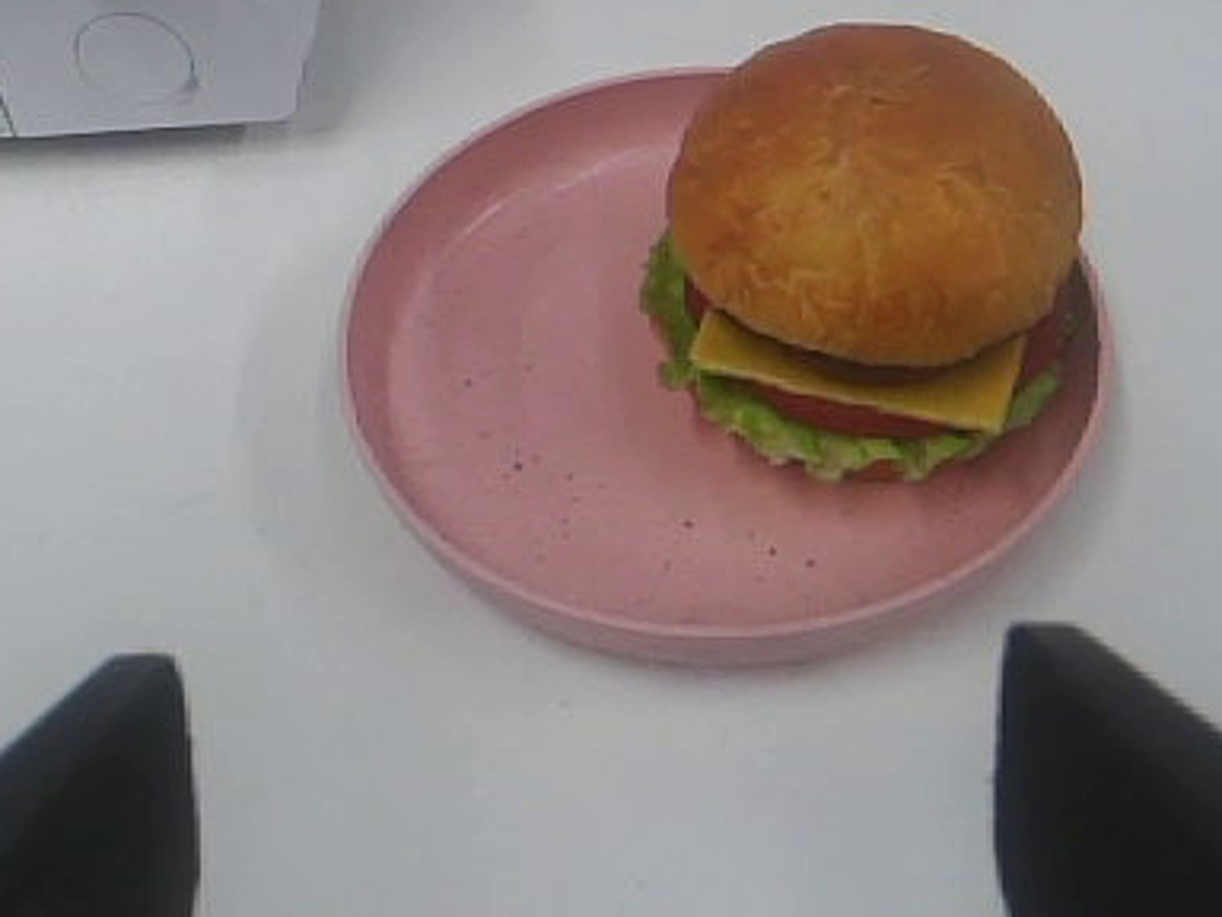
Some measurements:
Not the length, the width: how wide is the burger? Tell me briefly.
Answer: Roughly 11.3 cm.
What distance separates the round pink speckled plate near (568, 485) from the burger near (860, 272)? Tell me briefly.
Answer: roughly 10.9 cm
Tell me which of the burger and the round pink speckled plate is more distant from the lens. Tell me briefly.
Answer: The more distant is the round pink speckled plate.
